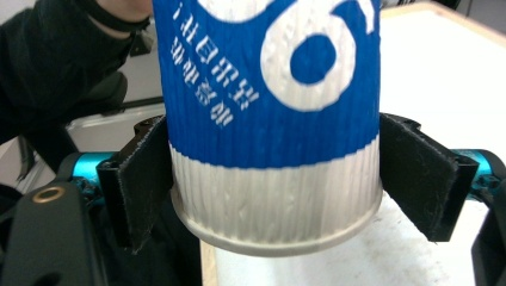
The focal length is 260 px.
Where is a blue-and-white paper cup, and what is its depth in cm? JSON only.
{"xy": [269, 119], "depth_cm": 6.7}
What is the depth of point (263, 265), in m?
0.240
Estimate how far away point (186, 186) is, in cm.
8.5
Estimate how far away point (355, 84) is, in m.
0.069
